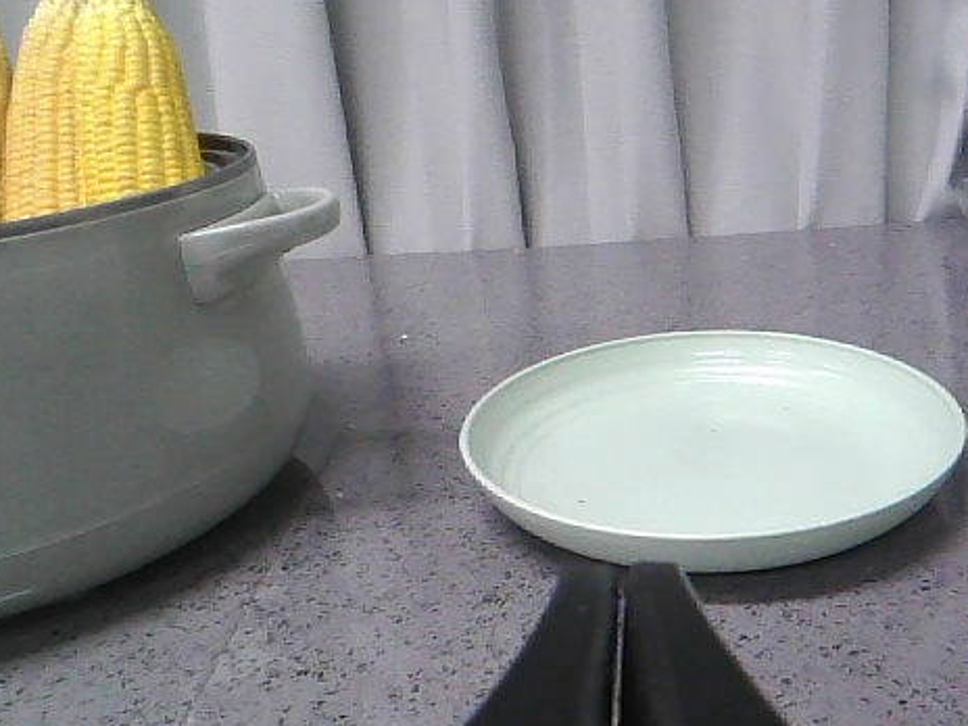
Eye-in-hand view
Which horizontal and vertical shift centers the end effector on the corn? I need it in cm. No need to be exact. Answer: Go 21 centimetres to the left and 4 centimetres up.
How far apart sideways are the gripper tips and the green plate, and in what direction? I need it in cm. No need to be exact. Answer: It's 4 centimetres to the right.
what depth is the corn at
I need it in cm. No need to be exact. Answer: 41 centimetres or so.
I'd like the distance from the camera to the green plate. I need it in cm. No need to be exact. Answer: Estimated at 44 centimetres.
